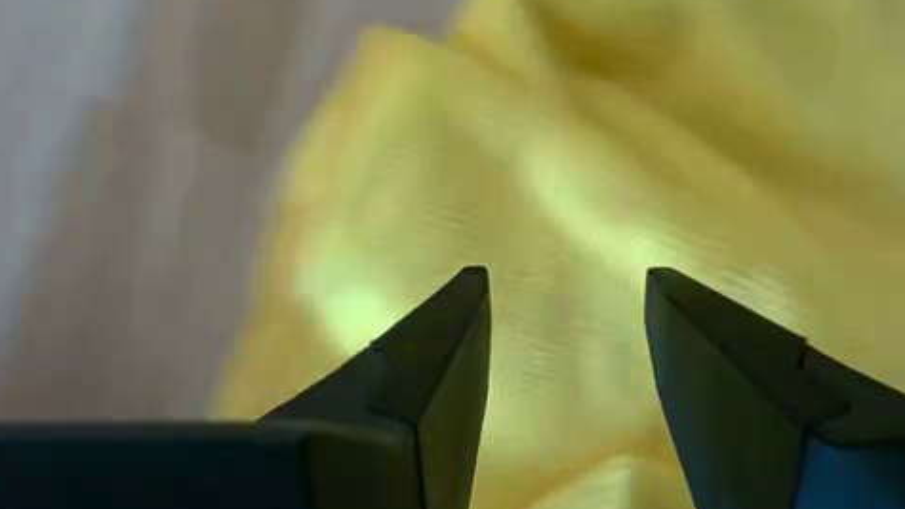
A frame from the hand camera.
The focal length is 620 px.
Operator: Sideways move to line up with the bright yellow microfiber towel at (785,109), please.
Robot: 6.2 centimetres right
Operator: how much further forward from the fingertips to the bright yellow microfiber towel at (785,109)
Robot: roughly 6.5 centimetres
